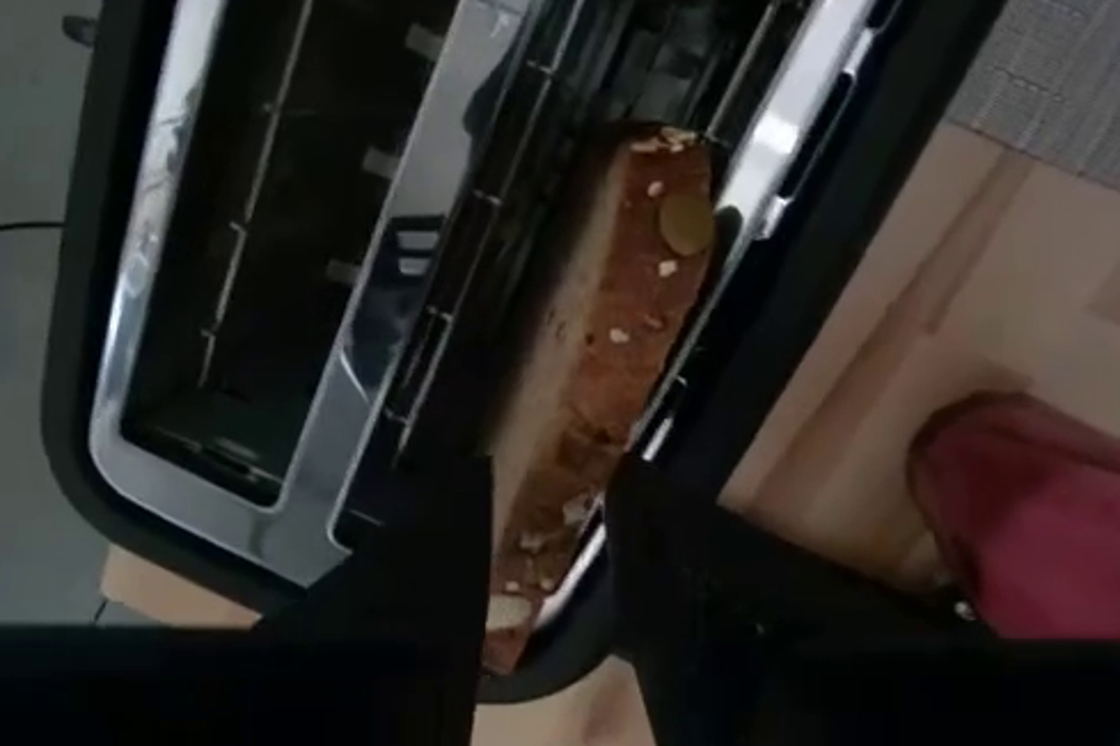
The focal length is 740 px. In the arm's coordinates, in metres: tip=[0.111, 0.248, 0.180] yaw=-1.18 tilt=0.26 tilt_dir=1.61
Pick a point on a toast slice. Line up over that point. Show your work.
Toast slice: pixel (617, 332)
Spot straight below the gripper: (563, 491)
Gap right in the picture ≈ 0.007 m
Gap up in the picture ≈ 0.025 m
Picture right, in the arm's axes = (cos(yaw), sin(yaw)) = (cos(-1.18), sin(-1.18)) = (0.381, -0.925)
Picture up, in the arm's axes = (-sin(yaw), cos(yaw)) = (0.925, 0.381)
Move = gap right × picture right + gap up × picture up = 0.007 × (0.381, -0.925) + 0.025 × (0.925, 0.381) = (0.026, 0.003) m
Target = tip + move = (0.111, 0.248) + (0.026, 0.003) = (0.137, 0.251) m
Length of the move = √(0.026² + 0.003²) = 0.026 m
Lined up to begin with (within 0.02 m)? 0.026 ≥ 0.02, so no
